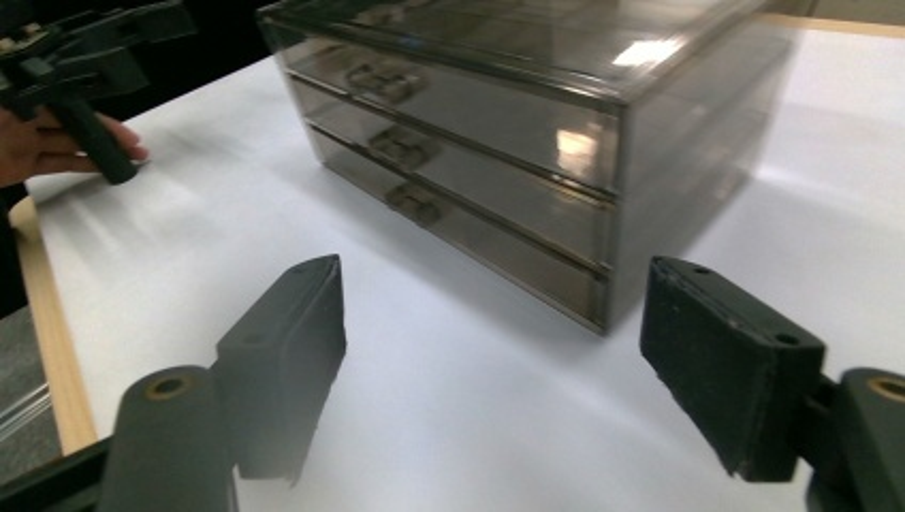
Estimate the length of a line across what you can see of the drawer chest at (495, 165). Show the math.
True size: about 24.9 cm
Edge pixels: (325, 165), (752, 165)
Size in the image = 752 - 325 = 427 px
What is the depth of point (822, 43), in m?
0.324
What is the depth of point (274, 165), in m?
0.345
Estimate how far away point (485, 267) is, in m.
0.232
